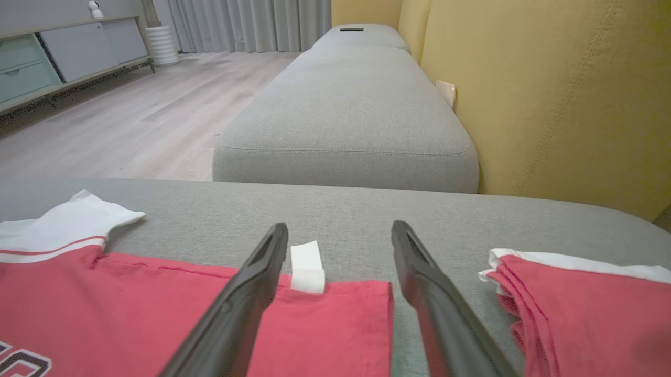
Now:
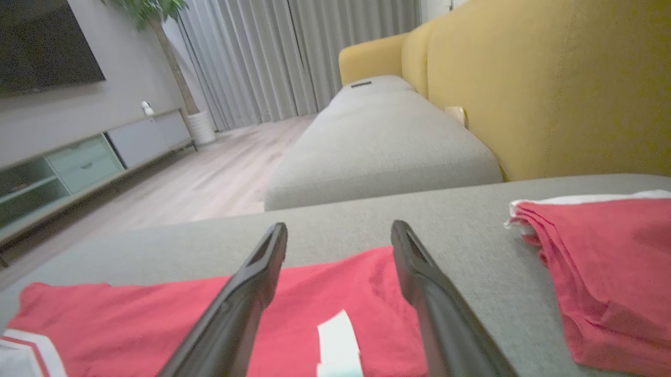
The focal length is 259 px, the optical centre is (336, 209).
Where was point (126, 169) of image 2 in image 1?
[64, 83]
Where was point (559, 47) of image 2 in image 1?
[584, 46]
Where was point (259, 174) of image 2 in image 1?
[222, 114]
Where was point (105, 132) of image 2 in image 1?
[37, 32]
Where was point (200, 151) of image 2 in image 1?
[158, 73]
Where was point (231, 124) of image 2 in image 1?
[199, 47]
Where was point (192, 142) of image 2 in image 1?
[149, 61]
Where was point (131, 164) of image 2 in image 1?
[70, 77]
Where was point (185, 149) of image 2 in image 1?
[140, 68]
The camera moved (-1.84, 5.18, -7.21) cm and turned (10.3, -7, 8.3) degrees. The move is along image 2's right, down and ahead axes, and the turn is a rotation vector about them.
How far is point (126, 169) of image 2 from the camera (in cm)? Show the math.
Match in image 1: (64, 83)
Lens distortion: too large to triangulate
Depth ~ 208.4 cm
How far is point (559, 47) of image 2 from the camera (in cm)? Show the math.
Match in image 1: (584, 46)
Lens distortion: too large to triangulate
Depth ~ 38.9 cm
